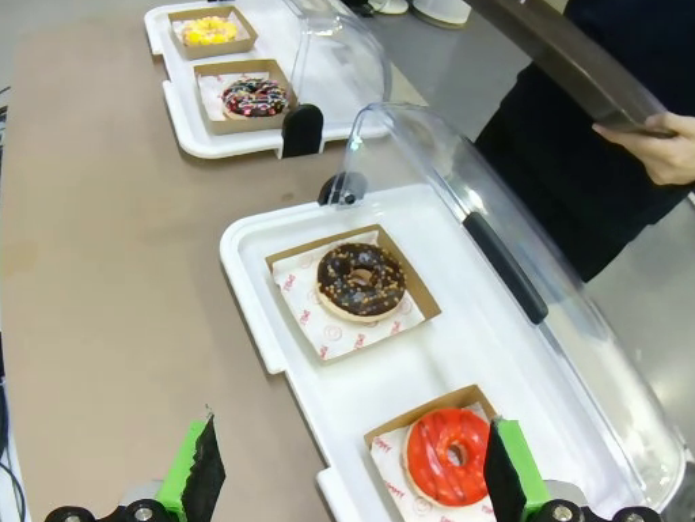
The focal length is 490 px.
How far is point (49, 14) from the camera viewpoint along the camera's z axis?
2307mm

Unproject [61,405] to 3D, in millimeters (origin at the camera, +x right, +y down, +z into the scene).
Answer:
(-266, 130, 388)

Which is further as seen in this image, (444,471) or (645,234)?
(645,234)

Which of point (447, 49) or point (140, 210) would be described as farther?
point (447, 49)

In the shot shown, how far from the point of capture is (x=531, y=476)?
0.325 feet

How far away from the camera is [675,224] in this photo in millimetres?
2353

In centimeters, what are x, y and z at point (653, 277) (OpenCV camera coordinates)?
(145.7, 5.8, 202.4)

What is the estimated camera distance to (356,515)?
36.9 cm

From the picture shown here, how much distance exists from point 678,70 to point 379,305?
47.0 cm

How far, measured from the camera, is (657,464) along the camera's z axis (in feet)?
0.935

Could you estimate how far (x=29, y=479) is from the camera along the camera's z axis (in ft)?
1.114

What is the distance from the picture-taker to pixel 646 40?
0.490m

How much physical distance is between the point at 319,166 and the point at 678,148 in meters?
0.433

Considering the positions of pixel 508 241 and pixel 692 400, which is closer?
pixel 508 241

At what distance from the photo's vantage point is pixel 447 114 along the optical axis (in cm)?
240.7

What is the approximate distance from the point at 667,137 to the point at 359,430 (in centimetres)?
40.0

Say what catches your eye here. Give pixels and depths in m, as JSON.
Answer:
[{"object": "red donut", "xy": [449, 457], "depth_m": 0.406}]

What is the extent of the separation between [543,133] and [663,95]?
20.8 centimetres
